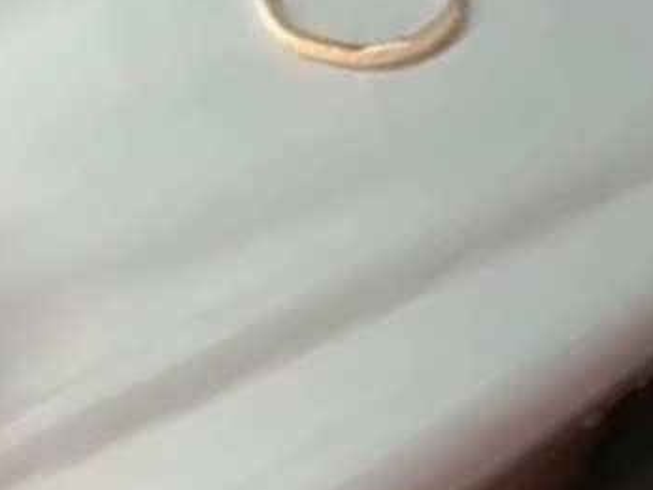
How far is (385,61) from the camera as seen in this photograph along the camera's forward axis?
591 mm

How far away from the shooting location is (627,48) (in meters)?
0.757

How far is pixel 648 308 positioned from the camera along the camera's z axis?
848 millimetres

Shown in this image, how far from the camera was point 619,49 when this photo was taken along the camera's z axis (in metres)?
0.760
